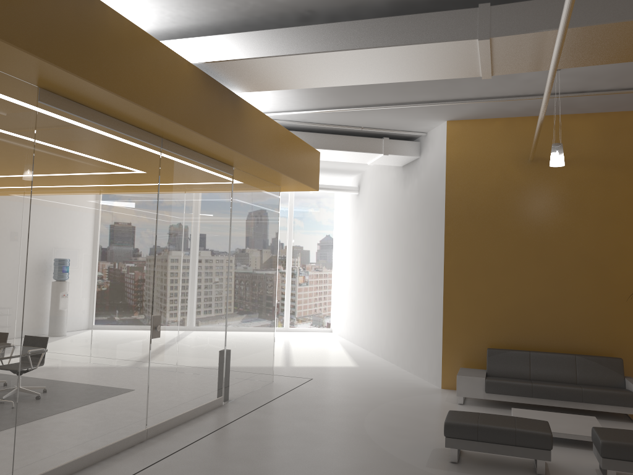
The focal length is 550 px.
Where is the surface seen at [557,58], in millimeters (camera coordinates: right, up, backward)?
(2072, 1536, -4706)

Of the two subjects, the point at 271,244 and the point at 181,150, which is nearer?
the point at 181,150

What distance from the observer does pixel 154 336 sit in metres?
6.00

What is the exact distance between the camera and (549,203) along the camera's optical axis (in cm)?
874

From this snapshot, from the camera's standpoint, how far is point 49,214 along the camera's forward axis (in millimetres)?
4585

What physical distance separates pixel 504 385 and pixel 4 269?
644cm

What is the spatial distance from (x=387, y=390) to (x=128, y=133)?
5658 millimetres

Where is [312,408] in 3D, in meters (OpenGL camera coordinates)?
(-0.05, -2.33, -7.47)

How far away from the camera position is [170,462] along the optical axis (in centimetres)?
523

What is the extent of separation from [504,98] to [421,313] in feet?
13.3

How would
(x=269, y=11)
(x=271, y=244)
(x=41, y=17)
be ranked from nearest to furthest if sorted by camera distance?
(x=41, y=17) → (x=269, y=11) → (x=271, y=244)

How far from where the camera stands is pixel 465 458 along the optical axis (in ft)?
18.5

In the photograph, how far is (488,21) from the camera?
4915 mm

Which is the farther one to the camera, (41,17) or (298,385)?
(298,385)

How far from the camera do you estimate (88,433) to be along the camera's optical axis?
16.6 feet

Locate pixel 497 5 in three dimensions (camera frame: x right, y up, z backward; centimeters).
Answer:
(162, 208, -492)

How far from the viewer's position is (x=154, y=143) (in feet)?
19.5

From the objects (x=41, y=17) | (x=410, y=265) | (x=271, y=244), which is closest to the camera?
(x=41, y=17)

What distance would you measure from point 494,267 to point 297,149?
12.2ft

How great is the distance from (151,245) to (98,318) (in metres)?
1.06

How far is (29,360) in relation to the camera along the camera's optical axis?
14.5ft

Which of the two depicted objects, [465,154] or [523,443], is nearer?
[523,443]

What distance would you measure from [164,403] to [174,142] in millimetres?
2971
